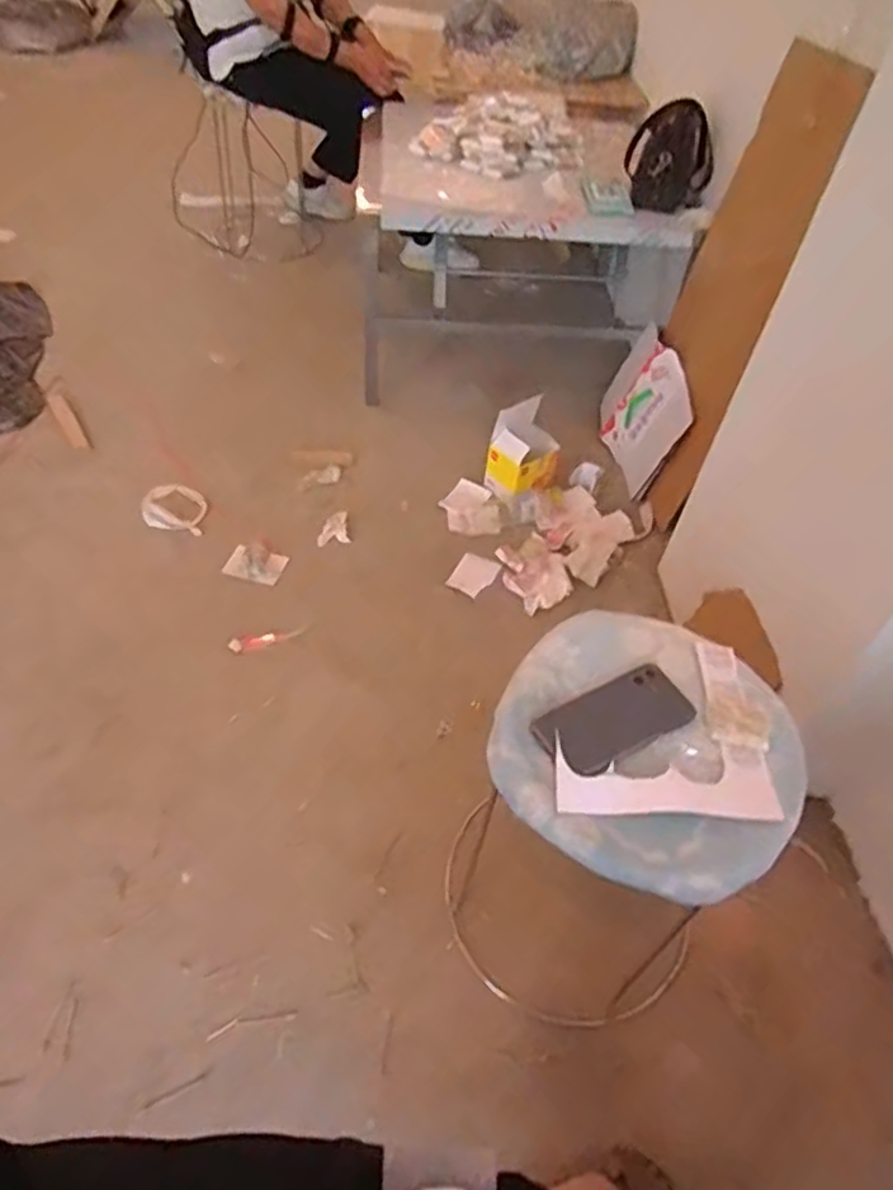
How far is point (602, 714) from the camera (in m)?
0.746
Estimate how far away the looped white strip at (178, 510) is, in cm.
151.0
